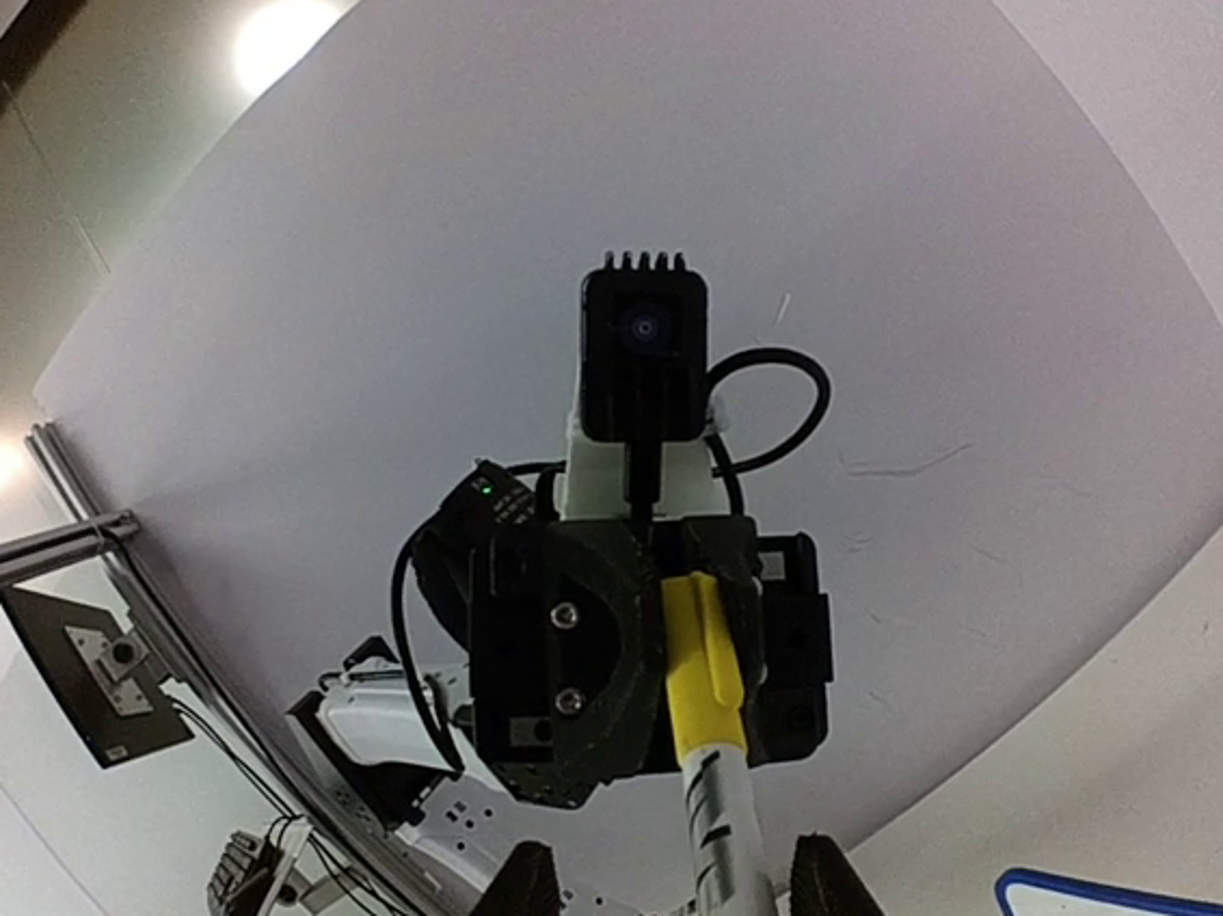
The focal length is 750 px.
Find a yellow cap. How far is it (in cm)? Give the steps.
Pixel: (703, 664)
Edges: (668, 670), (735, 660)
Apparent size = √((735 − 668)² + (670 − 660)²) = 68 px
True size ≈ 1.1 cm
Distance from the camera = focal length × true size ÷ apparent size = 750 × 1.1 ÷ 68 = 12.1 cm
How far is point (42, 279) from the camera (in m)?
1.018
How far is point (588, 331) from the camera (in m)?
0.207
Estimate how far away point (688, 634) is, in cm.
12.6
